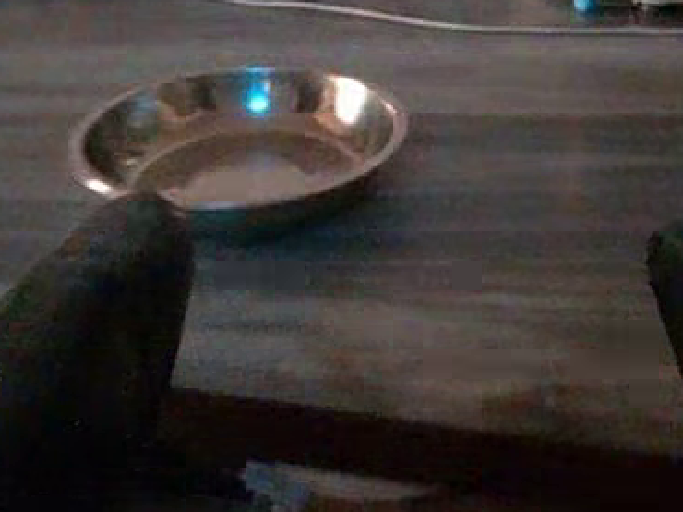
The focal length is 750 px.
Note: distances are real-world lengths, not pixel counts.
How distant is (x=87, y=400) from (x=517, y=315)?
0.639 ft

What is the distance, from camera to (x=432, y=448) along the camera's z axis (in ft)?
0.725

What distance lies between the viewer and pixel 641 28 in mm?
481

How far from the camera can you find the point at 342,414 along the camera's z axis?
0.726 feet

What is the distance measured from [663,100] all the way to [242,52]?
9.96 inches

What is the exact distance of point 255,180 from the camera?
0.321 meters

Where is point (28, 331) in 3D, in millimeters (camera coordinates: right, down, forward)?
(-28, 7, 68)

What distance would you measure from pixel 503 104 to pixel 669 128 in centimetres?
8.4

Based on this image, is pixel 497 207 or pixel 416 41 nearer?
pixel 497 207

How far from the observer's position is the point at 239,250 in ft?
0.920

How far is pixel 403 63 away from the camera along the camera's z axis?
440 millimetres

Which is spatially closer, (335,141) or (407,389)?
(407,389)

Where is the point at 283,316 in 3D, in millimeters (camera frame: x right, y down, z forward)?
(-19, 20, 250)

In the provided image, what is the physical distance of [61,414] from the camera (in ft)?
0.217

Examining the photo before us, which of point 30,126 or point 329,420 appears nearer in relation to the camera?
point 329,420

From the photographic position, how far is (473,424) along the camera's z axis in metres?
0.215

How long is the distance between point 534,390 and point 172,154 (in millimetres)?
199

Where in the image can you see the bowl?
(239, 139)
